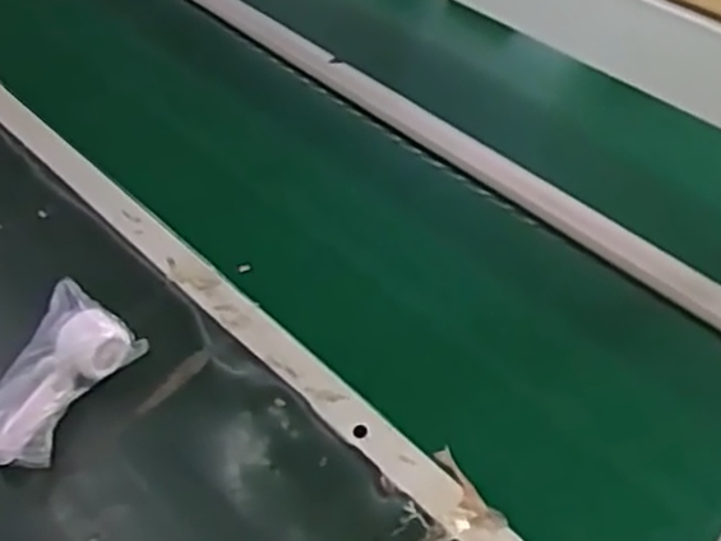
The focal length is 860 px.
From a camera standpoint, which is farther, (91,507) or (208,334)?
(208,334)

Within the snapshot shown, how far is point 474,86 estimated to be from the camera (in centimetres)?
149.8

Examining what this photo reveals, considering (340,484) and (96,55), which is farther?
(96,55)

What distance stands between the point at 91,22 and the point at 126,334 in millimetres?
817

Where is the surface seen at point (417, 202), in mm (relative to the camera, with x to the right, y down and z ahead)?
(67, -80, 1008)

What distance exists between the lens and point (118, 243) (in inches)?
38.87

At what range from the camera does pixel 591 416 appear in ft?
2.616

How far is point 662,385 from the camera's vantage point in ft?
2.611

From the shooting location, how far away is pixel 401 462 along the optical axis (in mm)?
783

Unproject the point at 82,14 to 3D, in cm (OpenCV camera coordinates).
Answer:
(-48.0, -44.1, 149.6)

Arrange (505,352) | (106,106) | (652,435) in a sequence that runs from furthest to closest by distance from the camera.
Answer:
1. (106,106)
2. (505,352)
3. (652,435)

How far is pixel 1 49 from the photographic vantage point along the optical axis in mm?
1600

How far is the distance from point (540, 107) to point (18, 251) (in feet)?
2.815

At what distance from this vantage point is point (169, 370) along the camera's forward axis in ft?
2.877

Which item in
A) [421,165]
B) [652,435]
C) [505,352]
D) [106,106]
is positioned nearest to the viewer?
[652,435]

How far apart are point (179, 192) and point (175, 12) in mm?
336

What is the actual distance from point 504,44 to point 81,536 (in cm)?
101.1

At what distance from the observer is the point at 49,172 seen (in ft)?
3.556

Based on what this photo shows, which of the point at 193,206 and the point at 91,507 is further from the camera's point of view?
the point at 193,206

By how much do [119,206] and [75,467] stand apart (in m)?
0.334

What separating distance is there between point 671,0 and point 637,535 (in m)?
0.519

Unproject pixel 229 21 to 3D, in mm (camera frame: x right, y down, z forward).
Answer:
(-192, -364, 1263)

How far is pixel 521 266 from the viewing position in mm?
933
